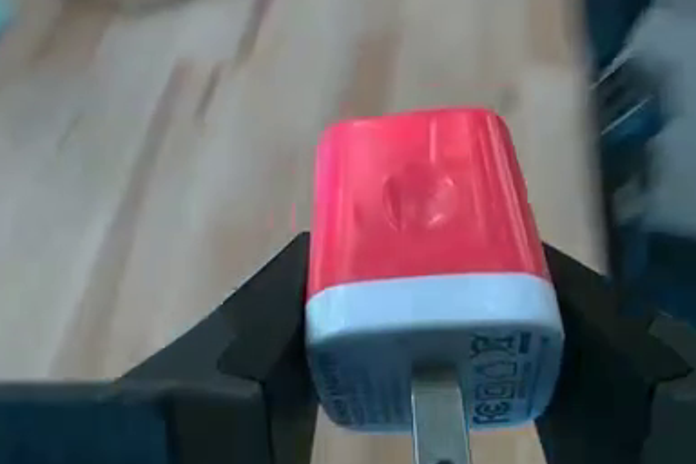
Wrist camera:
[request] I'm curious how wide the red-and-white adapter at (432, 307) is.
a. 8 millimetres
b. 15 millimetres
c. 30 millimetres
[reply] c
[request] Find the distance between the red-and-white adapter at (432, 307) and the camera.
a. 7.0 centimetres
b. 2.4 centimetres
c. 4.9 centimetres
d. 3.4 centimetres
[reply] a
